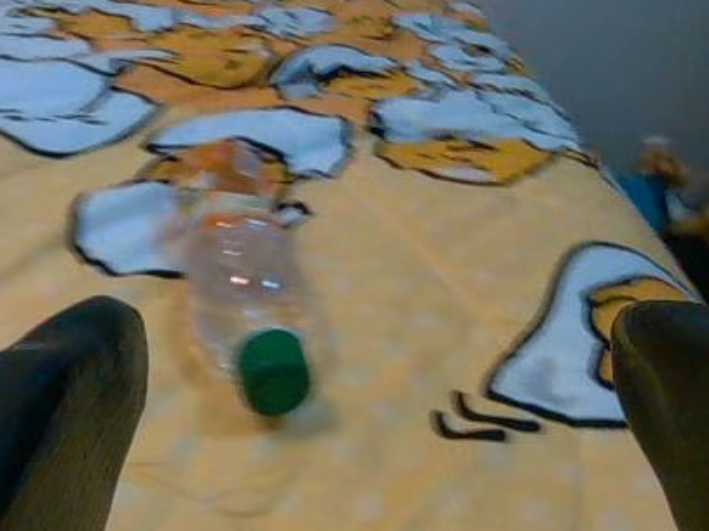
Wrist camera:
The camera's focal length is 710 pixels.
Prompt: Need depth of pixel [491, 488] from the camera. Report lengths in cm. Roughly is fine. Leave out the unit.
Response: 26

Prompt: Length of the straight line joining pixel [189, 400] and pixel [337, 70]? Report lengths in cm. Roughly is fine. Leave out the unit.
Response: 51

Prompt: What's the straight distance from pixel [461, 89] over to pixel [444, 530]? Report lengths in cm. Roughly is fine. Leave out the unit.
Response: 53

